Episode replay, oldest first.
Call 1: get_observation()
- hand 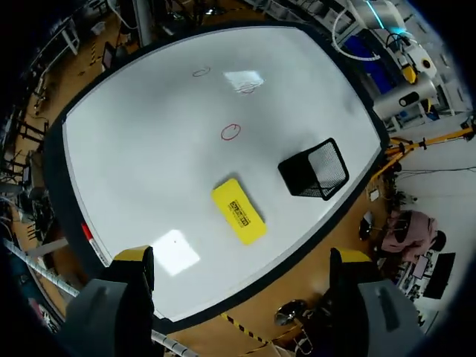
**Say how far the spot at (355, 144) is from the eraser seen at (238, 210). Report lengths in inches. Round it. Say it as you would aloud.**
sixteen inches

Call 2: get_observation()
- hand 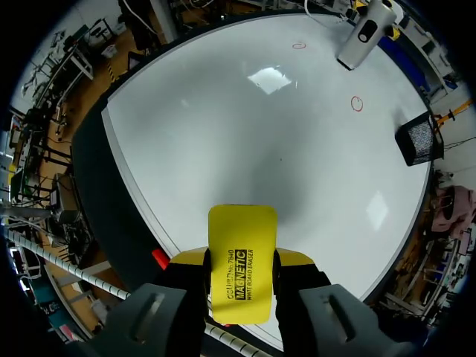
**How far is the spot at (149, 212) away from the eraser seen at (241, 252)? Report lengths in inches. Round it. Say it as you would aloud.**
five inches

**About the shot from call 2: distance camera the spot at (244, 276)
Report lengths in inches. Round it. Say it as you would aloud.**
four inches

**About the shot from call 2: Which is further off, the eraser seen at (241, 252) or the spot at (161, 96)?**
the spot at (161, 96)

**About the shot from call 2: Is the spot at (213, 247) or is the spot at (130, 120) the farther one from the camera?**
the spot at (130, 120)

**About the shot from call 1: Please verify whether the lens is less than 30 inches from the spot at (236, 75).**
yes

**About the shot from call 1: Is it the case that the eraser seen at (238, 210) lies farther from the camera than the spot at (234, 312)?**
no

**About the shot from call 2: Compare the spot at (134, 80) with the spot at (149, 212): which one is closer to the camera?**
the spot at (149, 212)

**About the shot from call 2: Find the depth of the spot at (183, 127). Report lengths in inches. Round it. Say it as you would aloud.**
seven inches

